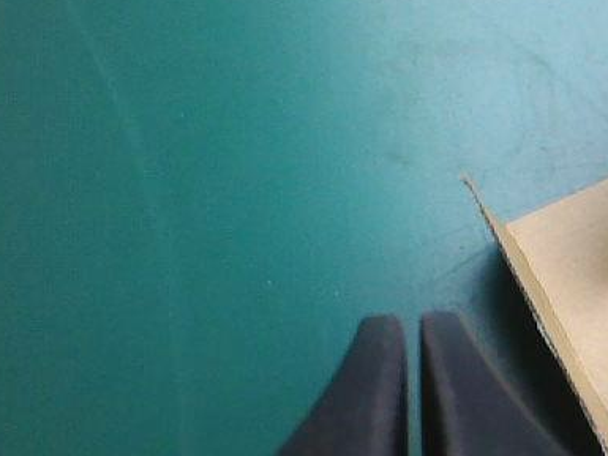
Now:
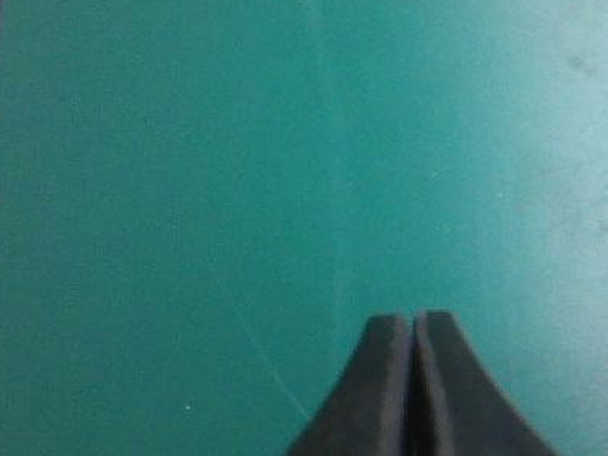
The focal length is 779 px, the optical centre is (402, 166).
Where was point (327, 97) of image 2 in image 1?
[157, 220]
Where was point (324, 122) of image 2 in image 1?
[155, 246]
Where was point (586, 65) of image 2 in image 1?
[403, 157]
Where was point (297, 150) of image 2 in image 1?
[130, 279]
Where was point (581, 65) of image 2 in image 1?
[399, 157]
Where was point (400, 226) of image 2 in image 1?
[241, 340]
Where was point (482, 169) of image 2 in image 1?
[316, 270]
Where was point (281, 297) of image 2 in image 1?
[124, 435]
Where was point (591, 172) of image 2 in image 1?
[419, 258]
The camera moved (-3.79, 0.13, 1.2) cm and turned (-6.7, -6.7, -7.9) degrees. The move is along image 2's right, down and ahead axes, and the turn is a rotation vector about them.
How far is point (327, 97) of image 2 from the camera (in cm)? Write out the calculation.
Match in image 1: (157, 220)
Lens distortion: small
With the camera's turn undone = (157, 220) rotated by (6.7, 6.7, 7.9) degrees = (255, 102)
Parallax in x = 255 − 327 = -72 px
Pixels from centre = 255 − 402 = -147 px
Depth = (focal length × move right − pixels from centre × move ahead) ÷ parallax = (779 × (-3.79) − (-147) × 1.2) ÷ (-72) = (-2952.41 − (-176.4)) ÷ (-72) = -2776.01 ÷ (-72) = 38.6 cm
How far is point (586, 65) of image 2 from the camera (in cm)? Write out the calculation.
Match in image 1: (403, 157)
Lens distortion: small
With the camera's turn undone = (403, 157) rotated by (6.7, 6.7, 7.9) degrees = (502, 72)
Parallax in x = 502 − 586 = -84 px
Pixels from centre = 502 − 402 = 100 px
Depth = (focal length × move right − pixels from centre × move ahead) ÷ parallax = (779 × (-3.79) − 100 × 1.2) ÷ (-84) = (-2952.41 − 120) ÷ (-84) = -3072.41 ÷ (-84) = 36.6 cm
